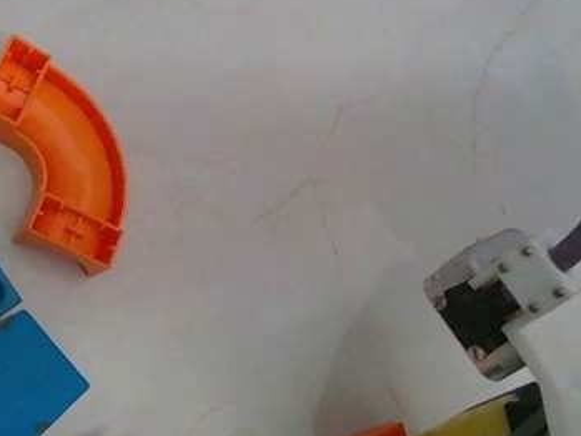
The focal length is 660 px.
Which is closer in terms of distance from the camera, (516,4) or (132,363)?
(132,363)

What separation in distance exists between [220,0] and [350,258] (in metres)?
0.137

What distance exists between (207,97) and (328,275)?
0.324 ft

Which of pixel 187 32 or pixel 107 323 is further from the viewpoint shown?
pixel 187 32

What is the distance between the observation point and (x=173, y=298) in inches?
10.06

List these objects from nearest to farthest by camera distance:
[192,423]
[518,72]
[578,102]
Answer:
[192,423] < [518,72] < [578,102]

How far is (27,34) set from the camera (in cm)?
24.5

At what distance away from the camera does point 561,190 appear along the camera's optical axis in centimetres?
45.0

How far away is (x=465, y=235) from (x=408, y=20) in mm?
131

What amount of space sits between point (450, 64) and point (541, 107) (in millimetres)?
93

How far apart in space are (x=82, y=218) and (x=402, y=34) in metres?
0.238

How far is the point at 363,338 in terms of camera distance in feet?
1.019

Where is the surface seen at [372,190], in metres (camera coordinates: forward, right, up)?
(0.339, 0.041, 0.014)

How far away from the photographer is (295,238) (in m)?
0.301

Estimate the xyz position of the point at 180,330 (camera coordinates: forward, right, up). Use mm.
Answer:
(254, -43, -44)

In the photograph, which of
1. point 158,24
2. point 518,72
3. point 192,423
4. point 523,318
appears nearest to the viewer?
point 523,318

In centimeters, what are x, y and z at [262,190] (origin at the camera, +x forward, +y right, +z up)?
(29.5, -1.3, 1.2)

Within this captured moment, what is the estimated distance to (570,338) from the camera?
196mm

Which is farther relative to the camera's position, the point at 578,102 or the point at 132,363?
the point at 578,102

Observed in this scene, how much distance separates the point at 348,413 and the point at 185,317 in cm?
9.1

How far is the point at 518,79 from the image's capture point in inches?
17.85

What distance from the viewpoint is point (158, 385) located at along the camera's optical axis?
24.3 cm

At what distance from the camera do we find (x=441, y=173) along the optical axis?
377 millimetres
